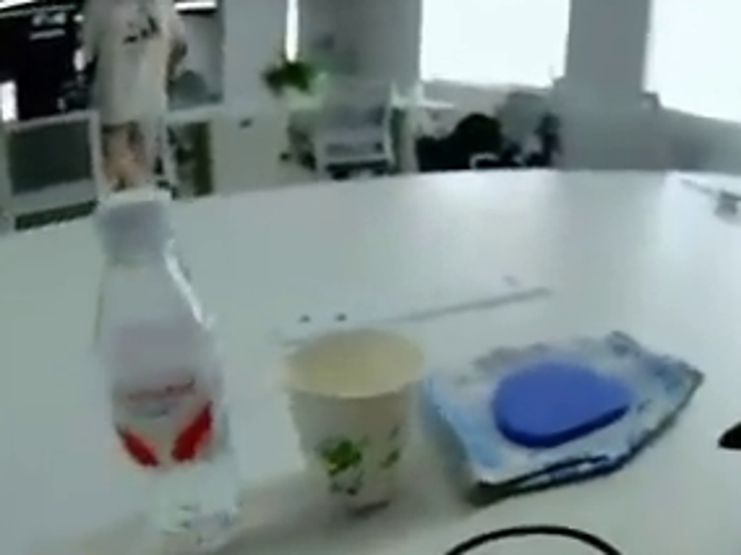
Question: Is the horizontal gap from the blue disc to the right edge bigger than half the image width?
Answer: No

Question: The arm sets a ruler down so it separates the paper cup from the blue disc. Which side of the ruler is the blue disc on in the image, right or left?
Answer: Right

